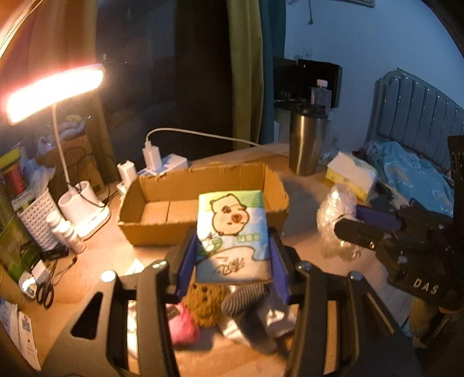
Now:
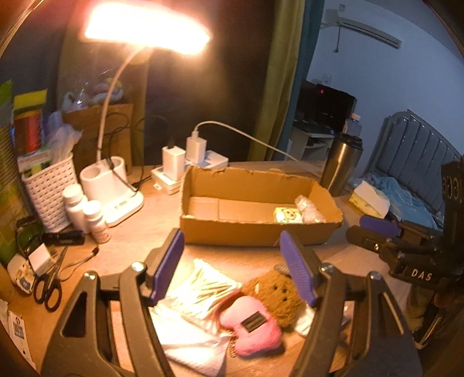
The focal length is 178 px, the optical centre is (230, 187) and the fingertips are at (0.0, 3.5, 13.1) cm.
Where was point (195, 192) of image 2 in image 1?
[149, 199]
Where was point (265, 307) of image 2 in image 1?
[182, 306]
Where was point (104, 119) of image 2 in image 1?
[61, 156]
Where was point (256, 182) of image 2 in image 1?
[199, 179]
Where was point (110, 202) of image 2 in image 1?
[83, 219]
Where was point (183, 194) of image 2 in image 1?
[123, 205]
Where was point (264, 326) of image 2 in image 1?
[177, 322]
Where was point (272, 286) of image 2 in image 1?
[191, 285]
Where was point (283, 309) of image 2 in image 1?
[204, 309]
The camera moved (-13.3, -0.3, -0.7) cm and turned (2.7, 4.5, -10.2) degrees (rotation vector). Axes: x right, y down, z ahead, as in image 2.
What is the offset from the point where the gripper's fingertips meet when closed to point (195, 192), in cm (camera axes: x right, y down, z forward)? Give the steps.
In image 1: (149, 199)
Lens distortion: too large to triangulate
Estimated depth ≈ 33.7 cm
Right of the camera ≈ -6.7 cm
Down from the camera ≈ 1.1 cm
From the fingertips = (right, down, depth) - fingertips = (-6.7, 1.1, 33.7) - (0.0, 3.5, 13.1) = (-6.7, -2.4, 20.6) cm
Between the fingers? no
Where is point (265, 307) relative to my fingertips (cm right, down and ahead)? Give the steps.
In image 1: (182, 306)
Lens distortion: too large to triangulate
Estimated depth ≈ 16.4 cm
Right of the camera ≈ 3.9 cm
Down from the camera ≈ 13.5 cm
From the fingertips = (right, down, depth) - fingertips = (3.9, 13.5, 16.4) - (0.0, 3.5, 13.1) = (3.9, 10.0, 3.3) cm
Between the fingers? no
